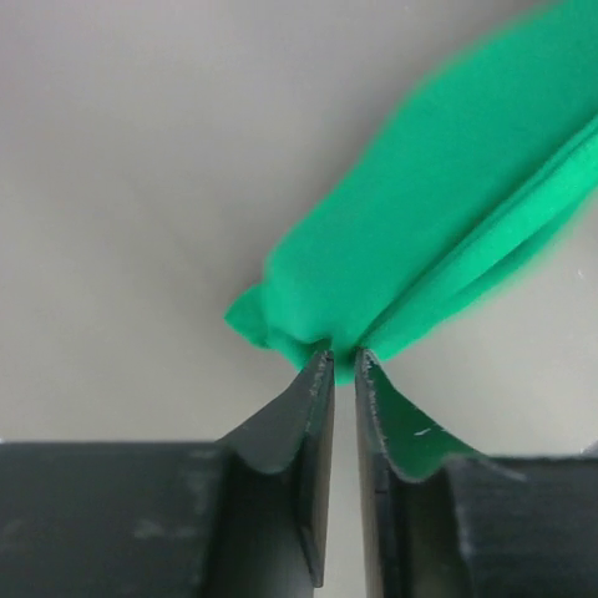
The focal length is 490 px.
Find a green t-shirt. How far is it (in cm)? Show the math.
Position in the image: (459, 201)
Edge pixels: (427, 82), (538, 251)
Size in the image = √((538 - 427)² + (251 - 82)²) = 202 px
Physical size ≈ 11.5 cm
Distance = focal length · physical size / size in the image = 490 · 11.5 / 202 = 27.9 cm
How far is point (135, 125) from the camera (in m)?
0.311
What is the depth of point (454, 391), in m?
0.317
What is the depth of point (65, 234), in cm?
34.0
